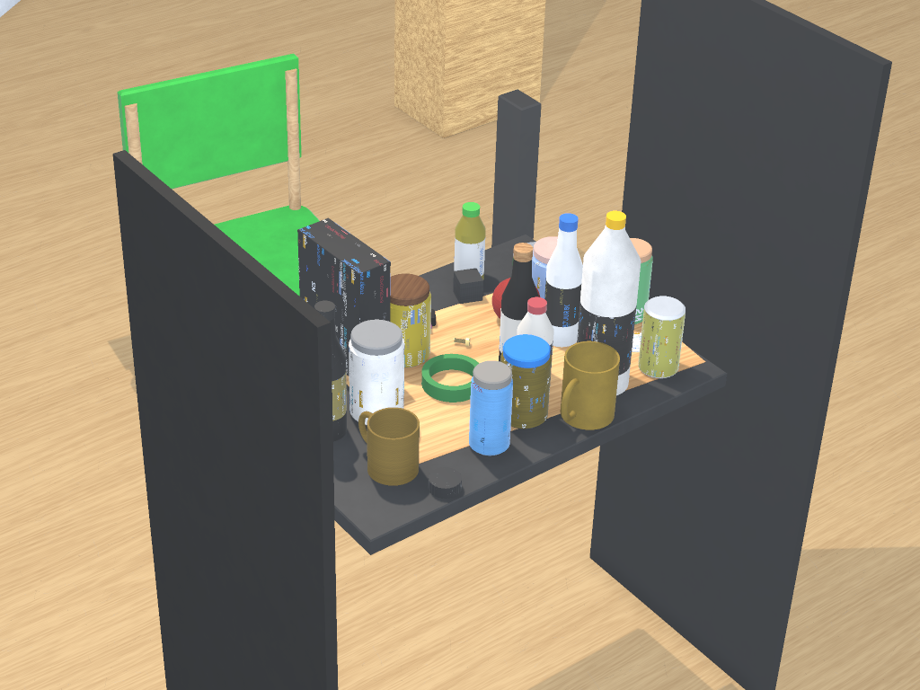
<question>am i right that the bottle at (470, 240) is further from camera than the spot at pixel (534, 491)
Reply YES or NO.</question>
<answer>NO.</answer>
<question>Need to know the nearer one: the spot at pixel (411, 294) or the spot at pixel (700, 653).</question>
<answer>spot at pixel (411, 294)</answer>
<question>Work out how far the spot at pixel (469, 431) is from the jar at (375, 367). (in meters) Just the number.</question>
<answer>0.17</answer>
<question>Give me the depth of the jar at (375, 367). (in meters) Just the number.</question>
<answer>2.64</answer>
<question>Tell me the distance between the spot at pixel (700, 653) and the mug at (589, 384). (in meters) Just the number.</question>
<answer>1.16</answer>
